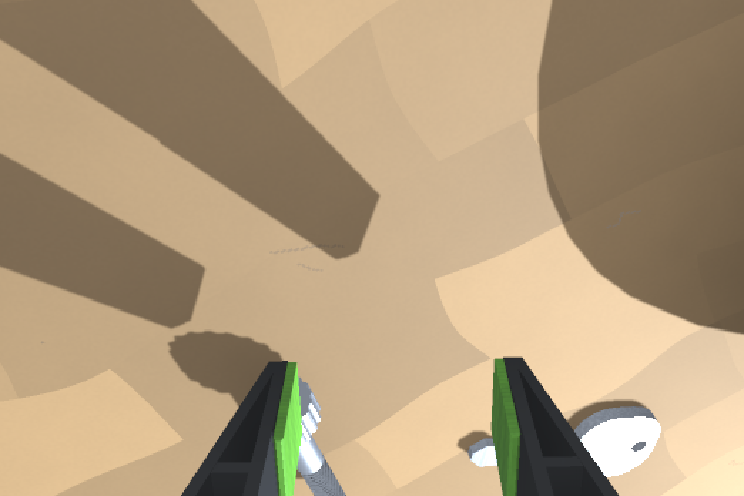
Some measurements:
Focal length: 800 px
- fingertip-to-key at <605, 439> lateral offset (m; count left as positive): -0.05
- forward reach from the jaw tips to the key at <605, 439> (m): 0.04
- jaw alignment to point <582, 193> (m; count left and down as positive): [-0.04, -0.03]
- required lateral move for the bolt at <317, 463>: left
- the bolt at <317, 463> along-axis offset from the fingertips (m): 0.01
